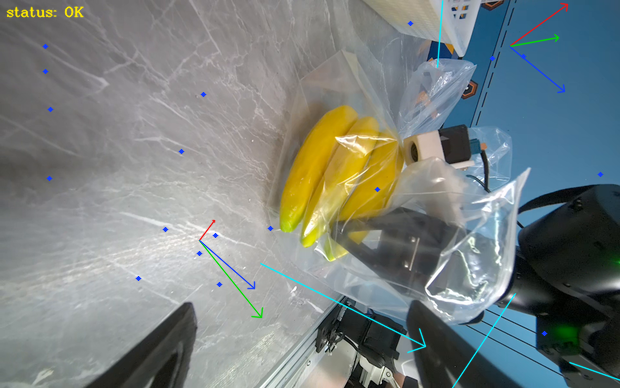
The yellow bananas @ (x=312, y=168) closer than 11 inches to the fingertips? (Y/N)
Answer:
Y
